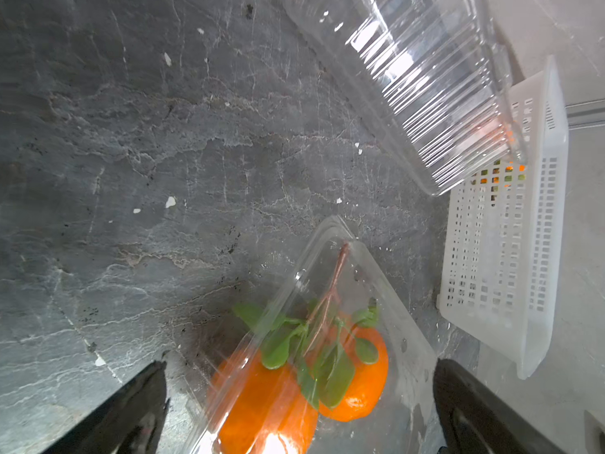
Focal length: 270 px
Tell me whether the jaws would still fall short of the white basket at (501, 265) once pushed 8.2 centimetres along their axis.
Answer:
Yep
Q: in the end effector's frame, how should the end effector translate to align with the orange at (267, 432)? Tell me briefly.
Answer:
Approximately 1.5 centimetres left and 4.2 centimetres down.
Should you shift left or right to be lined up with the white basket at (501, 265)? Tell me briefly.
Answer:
Right, as far as I can tell.
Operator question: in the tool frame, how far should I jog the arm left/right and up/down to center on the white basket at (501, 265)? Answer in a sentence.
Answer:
Go 23.2 centimetres right and 9.5 centimetres down.
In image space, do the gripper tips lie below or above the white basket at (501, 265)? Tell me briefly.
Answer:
The gripper tips appear below the white basket at (501, 265) in the image.
